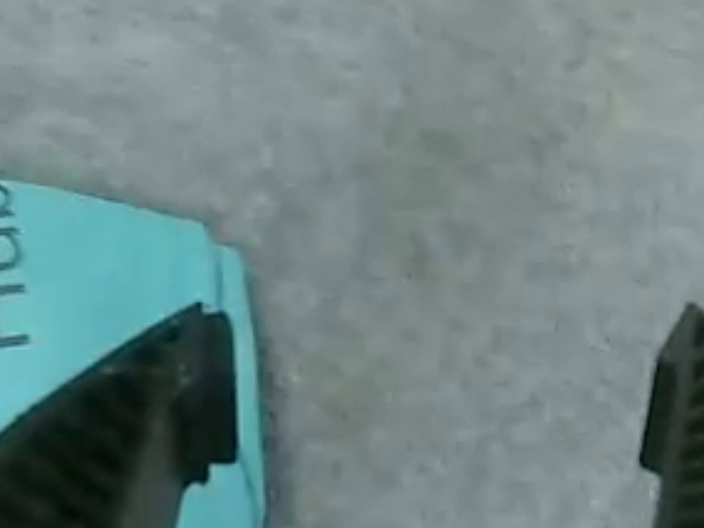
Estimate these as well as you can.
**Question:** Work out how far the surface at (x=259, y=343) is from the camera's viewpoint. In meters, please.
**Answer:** 0.338

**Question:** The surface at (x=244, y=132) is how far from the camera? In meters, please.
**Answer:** 0.348

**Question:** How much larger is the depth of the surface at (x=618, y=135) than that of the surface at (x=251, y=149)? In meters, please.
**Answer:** 0.069

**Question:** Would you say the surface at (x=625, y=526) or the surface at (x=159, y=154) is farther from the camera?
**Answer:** surface at (x=625, y=526)

